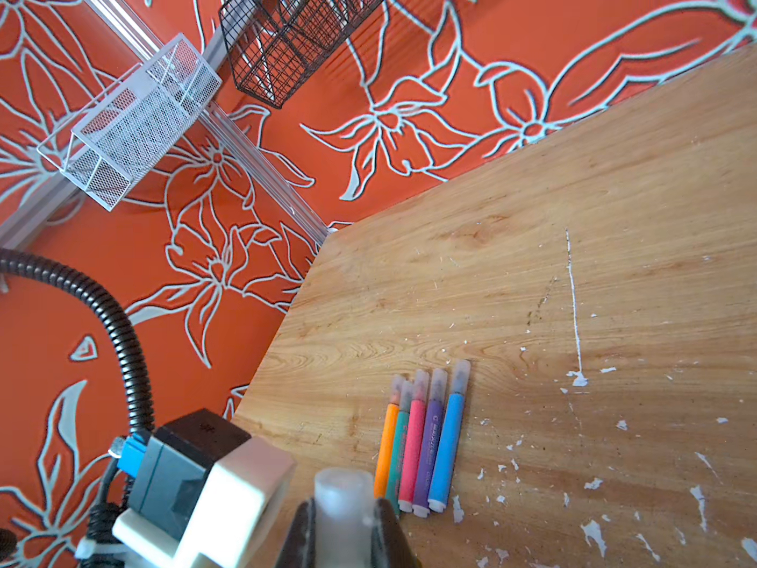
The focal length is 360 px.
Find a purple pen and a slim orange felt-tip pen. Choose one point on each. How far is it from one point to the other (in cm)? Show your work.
Purple pen: at (433, 415), depth ≈ 35.4 cm
Slim orange felt-tip pen: at (397, 380), depth ≈ 41.9 cm
Gap across the image ≈ 3.3 cm
Depth gap = 41.9 - 35.4 = 6.5 cm
Straight-line distance = √(gap across the image² + depth gap²) = √(3.3² + 6.5²) = 7.3 cm
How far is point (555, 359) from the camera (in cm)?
31.6
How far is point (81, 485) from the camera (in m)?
0.555
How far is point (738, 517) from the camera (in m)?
0.195
